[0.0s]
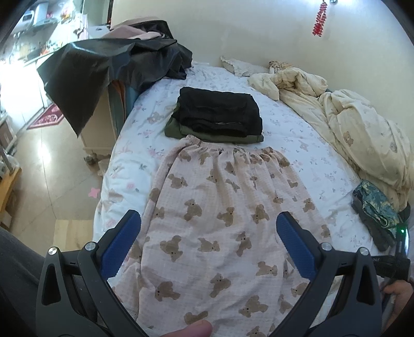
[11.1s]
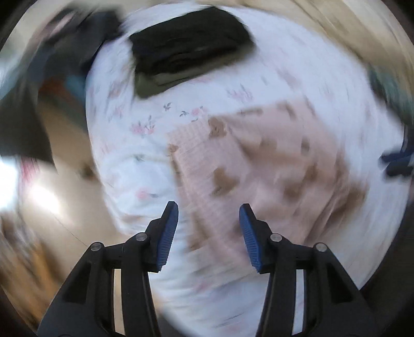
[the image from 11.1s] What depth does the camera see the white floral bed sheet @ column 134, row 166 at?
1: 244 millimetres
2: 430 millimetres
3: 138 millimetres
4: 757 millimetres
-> 1: 244 millimetres
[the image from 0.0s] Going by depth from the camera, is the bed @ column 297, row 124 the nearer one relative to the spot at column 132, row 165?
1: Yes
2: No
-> 2: No
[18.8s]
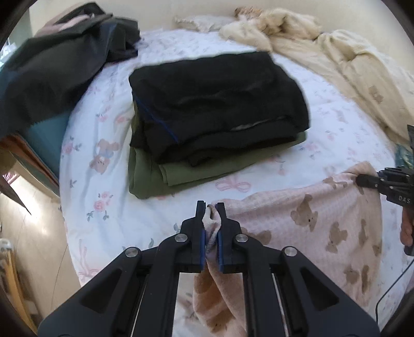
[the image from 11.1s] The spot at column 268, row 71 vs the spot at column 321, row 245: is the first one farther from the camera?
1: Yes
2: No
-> 1: Yes
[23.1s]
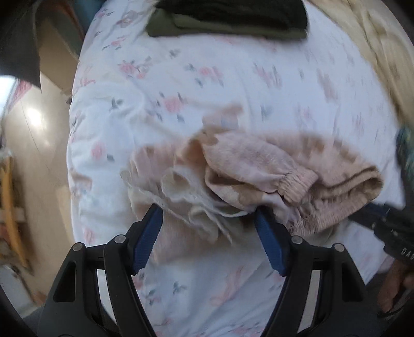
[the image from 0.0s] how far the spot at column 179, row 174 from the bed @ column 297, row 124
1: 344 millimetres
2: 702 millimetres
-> 2: 702 millimetres
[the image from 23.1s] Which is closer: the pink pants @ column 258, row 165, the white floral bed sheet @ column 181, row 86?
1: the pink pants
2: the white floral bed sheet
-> 1: the pink pants
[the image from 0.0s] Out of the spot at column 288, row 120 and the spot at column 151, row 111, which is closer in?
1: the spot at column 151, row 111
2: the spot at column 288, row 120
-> 1: the spot at column 151, row 111
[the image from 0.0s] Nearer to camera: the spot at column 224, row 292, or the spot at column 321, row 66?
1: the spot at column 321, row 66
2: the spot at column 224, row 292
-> 2: the spot at column 224, row 292
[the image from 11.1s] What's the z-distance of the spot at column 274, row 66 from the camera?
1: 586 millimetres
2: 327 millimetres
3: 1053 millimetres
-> 2: 327 millimetres
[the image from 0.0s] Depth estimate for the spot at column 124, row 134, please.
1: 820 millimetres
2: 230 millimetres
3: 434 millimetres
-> 3: 434 millimetres
